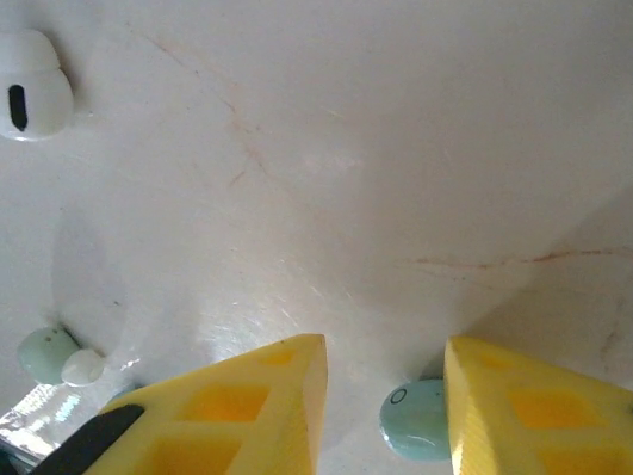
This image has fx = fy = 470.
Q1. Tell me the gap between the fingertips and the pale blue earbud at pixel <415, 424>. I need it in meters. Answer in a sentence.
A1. The separation between the fingertips and the pale blue earbud at pixel <415, 424> measures 0.014 m.

